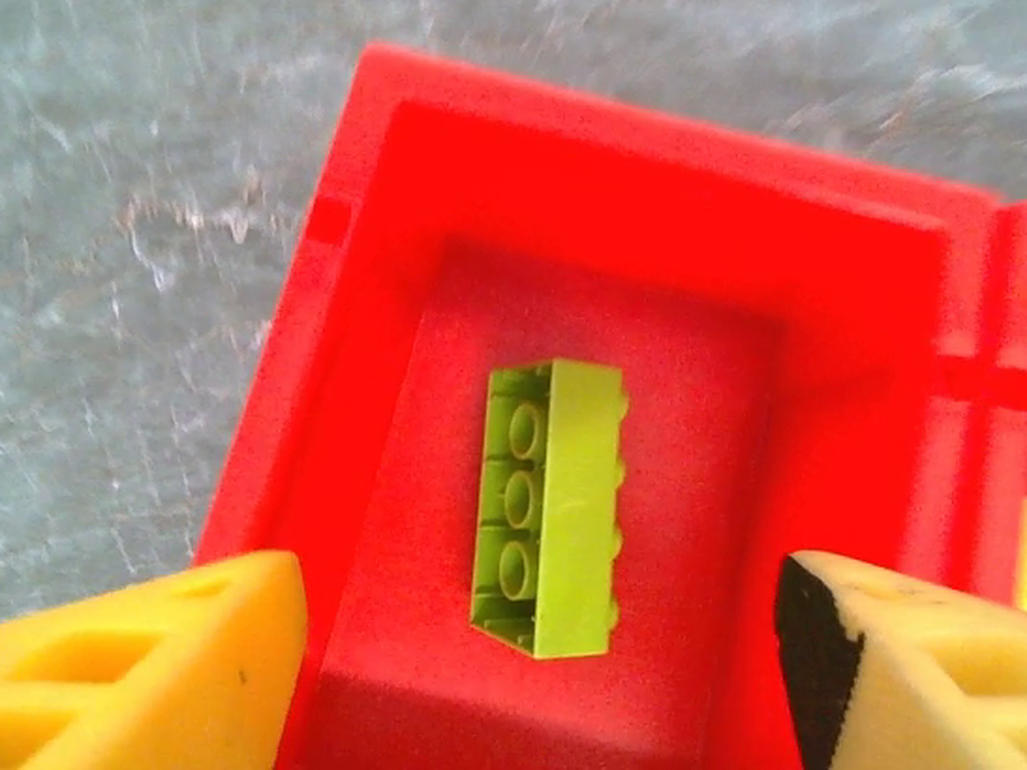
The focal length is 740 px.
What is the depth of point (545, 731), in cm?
18.5
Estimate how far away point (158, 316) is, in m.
0.21
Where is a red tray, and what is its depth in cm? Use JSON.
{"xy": [851, 370], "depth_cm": 15.9}
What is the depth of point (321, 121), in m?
0.22
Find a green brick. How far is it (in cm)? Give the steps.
Position in the image: (551, 539)
Edge pixels: (541, 658), (556, 362)
Size in the image = √((556 − 541)² + (658 − 362)²) = 296 px
Real size ≈ 6.5 cm
Distance = focal length × real size ÷ size in the image = 740 × 6.5 ÷ 296 = 16.2 cm
